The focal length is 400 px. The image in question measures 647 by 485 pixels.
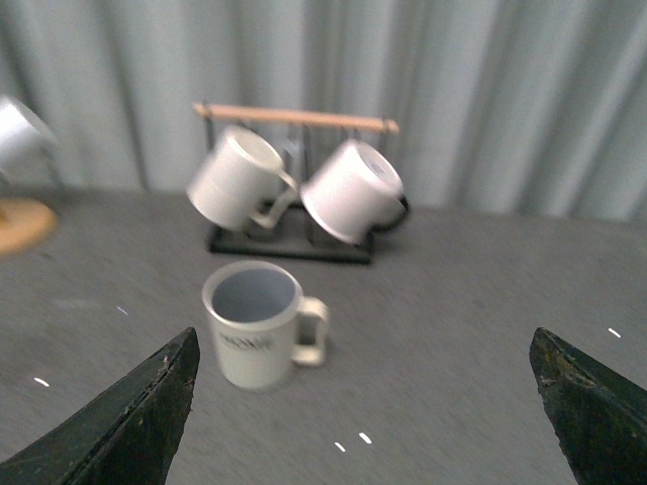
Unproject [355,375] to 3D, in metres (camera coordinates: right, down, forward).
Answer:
(0.031, 0.129, 0.404)

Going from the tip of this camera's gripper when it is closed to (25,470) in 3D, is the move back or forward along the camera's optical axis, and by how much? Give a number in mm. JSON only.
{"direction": "back", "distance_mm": 42}

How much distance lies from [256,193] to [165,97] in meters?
0.243

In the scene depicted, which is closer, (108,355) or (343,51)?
(108,355)

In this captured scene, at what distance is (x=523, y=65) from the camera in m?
0.583

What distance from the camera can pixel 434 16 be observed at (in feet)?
1.816

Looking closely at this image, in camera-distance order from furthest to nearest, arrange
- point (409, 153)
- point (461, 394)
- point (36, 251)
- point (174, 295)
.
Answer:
point (409, 153) → point (36, 251) → point (174, 295) → point (461, 394)

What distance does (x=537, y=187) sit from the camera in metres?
0.691

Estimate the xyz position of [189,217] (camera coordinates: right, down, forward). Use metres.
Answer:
(-0.204, -0.045, 0.609)

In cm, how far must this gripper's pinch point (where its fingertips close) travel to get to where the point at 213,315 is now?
25.0

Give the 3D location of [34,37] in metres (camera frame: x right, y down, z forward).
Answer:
(-0.369, -0.268, 0.510)

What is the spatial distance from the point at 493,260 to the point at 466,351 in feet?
0.621

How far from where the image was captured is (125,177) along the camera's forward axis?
2.155 feet

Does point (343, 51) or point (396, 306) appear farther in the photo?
point (343, 51)

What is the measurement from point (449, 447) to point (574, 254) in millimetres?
408

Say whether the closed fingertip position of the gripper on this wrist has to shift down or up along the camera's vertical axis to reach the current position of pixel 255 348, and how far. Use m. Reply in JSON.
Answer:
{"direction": "down", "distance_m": 0.062}

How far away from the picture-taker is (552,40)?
0.542 m

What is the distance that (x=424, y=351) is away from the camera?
434 mm

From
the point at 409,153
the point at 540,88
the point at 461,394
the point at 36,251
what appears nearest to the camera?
the point at 461,394

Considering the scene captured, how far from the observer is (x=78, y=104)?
22.59 inches

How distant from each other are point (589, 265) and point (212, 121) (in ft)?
1.863

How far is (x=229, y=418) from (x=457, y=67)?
53.4 cm

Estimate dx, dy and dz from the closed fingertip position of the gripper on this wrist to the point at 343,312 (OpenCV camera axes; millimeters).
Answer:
(14, 54, 372)

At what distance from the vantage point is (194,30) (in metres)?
0.519

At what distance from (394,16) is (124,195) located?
1.592 ft

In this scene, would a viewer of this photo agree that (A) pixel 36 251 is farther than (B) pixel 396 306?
Yes

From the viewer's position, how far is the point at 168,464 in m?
0.084
